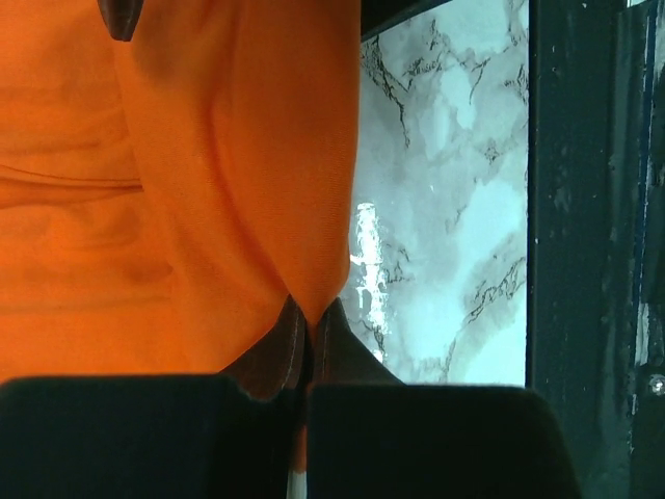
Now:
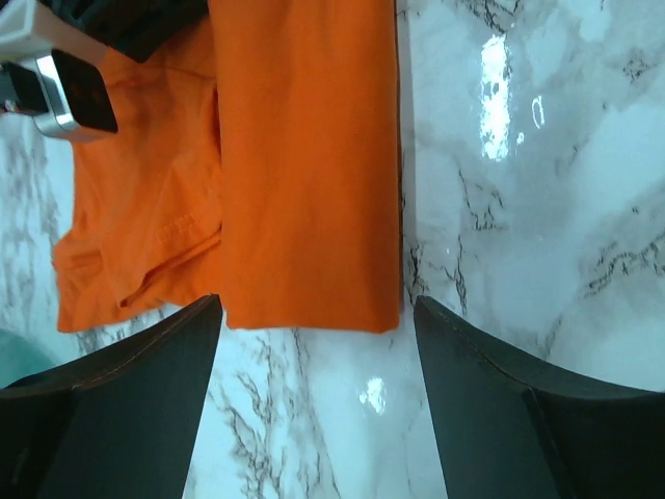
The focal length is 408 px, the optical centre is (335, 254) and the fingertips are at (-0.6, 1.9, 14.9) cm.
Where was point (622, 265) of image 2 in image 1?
[489, 296]
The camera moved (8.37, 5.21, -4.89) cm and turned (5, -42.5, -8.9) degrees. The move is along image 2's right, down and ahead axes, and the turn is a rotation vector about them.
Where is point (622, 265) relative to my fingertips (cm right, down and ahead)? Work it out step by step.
In image 1: (489, 296)
Lens distortion: small
Without the rotation = (489, 296) rotated by (-5, 42.5, 8.9) degrees = (1126, 491)
Parallax in x = 1126 - 622 = 504 px
Pixels from centre = 1126 - 335 = 791 px
Depth = (focal length * move right - pixels from centre * move ahead) / parallax = (408 * 8.37 - 791 * (-4.89)) / 504 = (3414.96 - (-3867.99)) / 504 = 7282.95 / 504 = 14.5 cm
Right of the camera ~ 10.4 cm
Down from the camera ~ 0.4 cm
Offset = (right, down, depth) - fingertips = (10.4, 0.4, 14.5) - (-0.6, 1.9, 14.9) = (11.0, -1.5, -0.4) cm
Would the fingertips close on that exact spot? no
